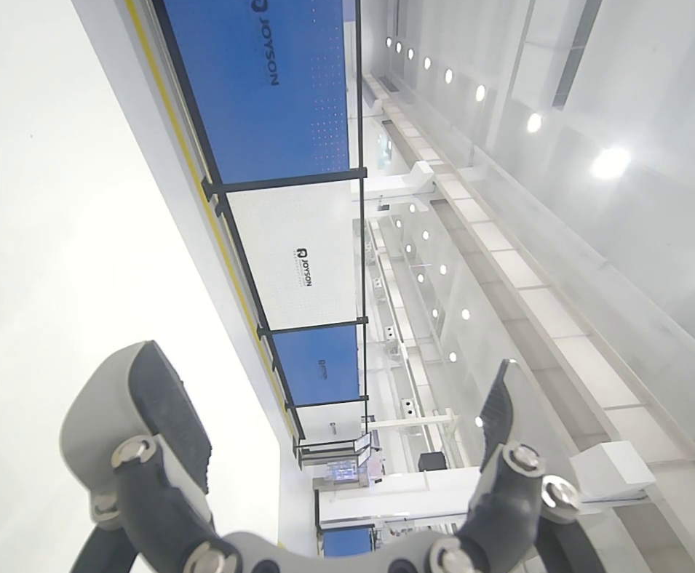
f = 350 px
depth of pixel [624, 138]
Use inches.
109.1 in, roughly.
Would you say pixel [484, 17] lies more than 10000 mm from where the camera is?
nope
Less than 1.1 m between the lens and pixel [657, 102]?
nope
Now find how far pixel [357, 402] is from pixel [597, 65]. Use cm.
The distance is about 357.5 cm.
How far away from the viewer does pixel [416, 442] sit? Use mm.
Looks like 4518 mm.
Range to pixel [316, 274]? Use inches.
101.1 in from the camera.
